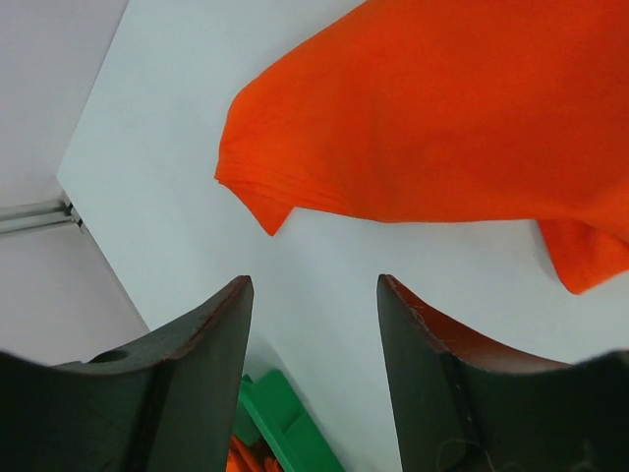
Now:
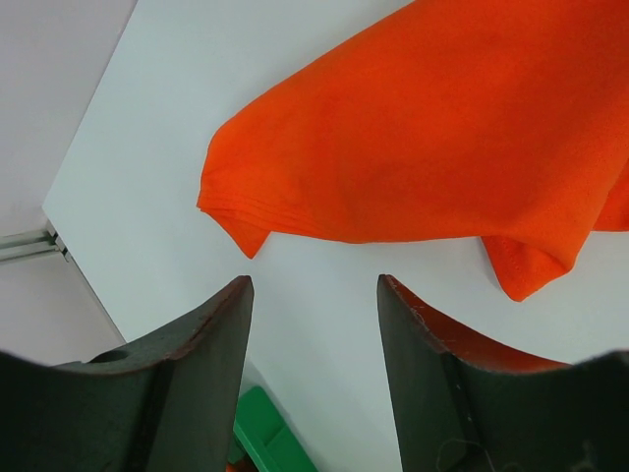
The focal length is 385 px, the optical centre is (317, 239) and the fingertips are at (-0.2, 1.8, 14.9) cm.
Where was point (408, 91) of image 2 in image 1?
[459, 48]
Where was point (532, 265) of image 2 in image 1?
[599, 253]
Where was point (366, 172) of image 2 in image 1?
[405, 143]
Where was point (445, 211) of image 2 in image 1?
[499, 189]
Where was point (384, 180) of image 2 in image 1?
[427, 152]
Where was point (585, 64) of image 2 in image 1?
out of view
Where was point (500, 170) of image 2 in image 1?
[570, 142]
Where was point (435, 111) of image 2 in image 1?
[492, 72]
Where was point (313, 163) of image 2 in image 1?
[344, 132]
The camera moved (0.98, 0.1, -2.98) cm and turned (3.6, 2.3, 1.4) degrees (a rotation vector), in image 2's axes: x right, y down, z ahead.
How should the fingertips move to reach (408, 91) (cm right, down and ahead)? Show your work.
Match in image 1: (459, 48)
Lens distortion: small
With the camera's turn undone = (459, 48) rotated by (-3.6, -2.3, -1.4) degrees = (434, 77)
Parallax in x = 434 - 408 = 26 px
Pixels from centre = 434 - 317 = 117 px
Depth = (focal length * move right - pixels from centre * move ahead) / parallax = (385 * 0.98 - 117 * (-2.98)) / 26 = (377.3 - (-348.66)) / 26 = 725.96 / 26 = 27.9 cm
Right of the camera = (x - centre x) * depth / focal length = (408 - 317) * 27.9 / 385 = 6.6 cm
Down from the camera = (y - centre y) * depth / focal length = (91 - 239) * 27.9 / 385 = -10.7 cm
Offset = (right, down, depth) - fingertips = (6.6, -10.7, 27.9) - (-0.2, 1.8, 14.9) = (6.8, -12.5, 13.0) cm
Would the fingertips close on that exact spot? no
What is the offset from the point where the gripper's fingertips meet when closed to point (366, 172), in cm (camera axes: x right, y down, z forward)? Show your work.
Match in image 1: (405, 143)
Lens distortion: small
With the camera's turn undone = (405, 143) rotated by (-3.6, -2.3, -1.4) degrees = (386, 167)
Parallax in x = 386 - 366 = 20 px
Pixels from centre = 386 - 317 = 69 px
Depth = (focal length * move right - pixels from centre * move ahead) / parallax = (385 * 0.98 - 69 * (-2.98)) / 20 = (377.3 - (-205.62)) / 20 = 582.92 / 20 = 29.1 cm
Right of the camera = (x - centre x) * depth / focal length = (366 - 317) * 29.1 / 385 = 3.7 cm
Down from the camera = (y - centre y) * depth / focal length = (172 - 239) * 29.1 / 385 = -5.1 cm
Offset = (right, down, depth) - fingertips = (3.7, -5.1, 29.1) - (-0.2, 1.8, 14.9) = (3.9, -6.9, 14.2) cm
Would the fingertips close on that exact spot? no
